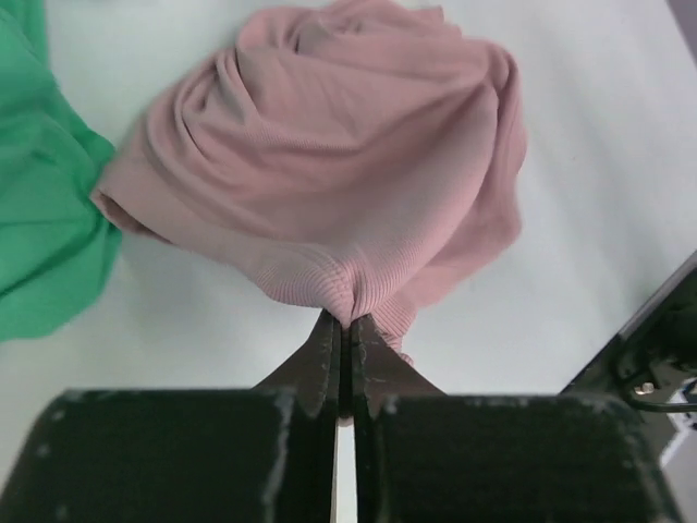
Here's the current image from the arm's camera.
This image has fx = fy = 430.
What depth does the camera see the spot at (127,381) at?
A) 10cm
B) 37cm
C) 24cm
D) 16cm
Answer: C)
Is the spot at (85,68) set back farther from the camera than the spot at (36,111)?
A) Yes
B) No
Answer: A)
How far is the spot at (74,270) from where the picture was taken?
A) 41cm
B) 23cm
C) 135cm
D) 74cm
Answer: B)
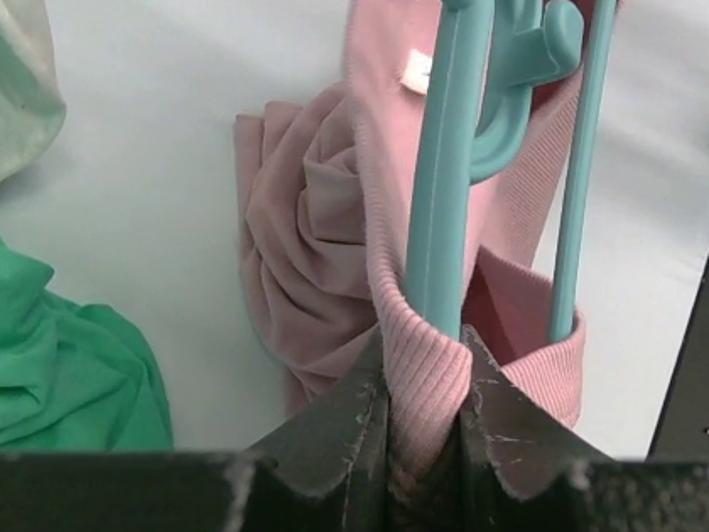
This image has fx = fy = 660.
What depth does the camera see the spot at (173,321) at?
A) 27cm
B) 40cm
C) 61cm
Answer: B)
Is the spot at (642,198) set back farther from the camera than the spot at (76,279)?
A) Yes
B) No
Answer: A)
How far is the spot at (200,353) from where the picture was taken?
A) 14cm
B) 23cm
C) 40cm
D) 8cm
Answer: C)
